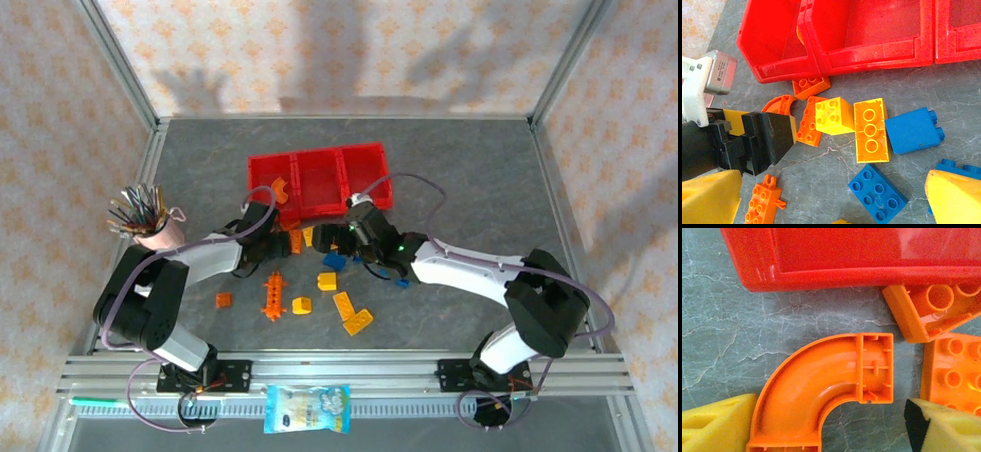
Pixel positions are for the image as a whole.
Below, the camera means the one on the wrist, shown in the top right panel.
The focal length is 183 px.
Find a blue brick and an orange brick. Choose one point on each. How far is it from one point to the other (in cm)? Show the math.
Blue brick: pixel (878, 193), depth: about 16.5 cm
Orange brick: pixel (764, 200), depth: about 23.1 cm
Gap across the image: about 13.5 cm
Depth gap = 23.1 - 16.5 = 6.6 cm
Total distance = sqrt(gap across the image^2 + depth gap^2) = sqrt(13.5^2 + 6.6^2) = 15.0 cm
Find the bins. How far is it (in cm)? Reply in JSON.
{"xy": [869, 32], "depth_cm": 24.2}
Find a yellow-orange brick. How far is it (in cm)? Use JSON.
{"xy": [871, 130], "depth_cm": 19.0}
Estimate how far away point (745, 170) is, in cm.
19.2
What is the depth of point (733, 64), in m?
0.20
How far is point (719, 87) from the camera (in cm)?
18.6
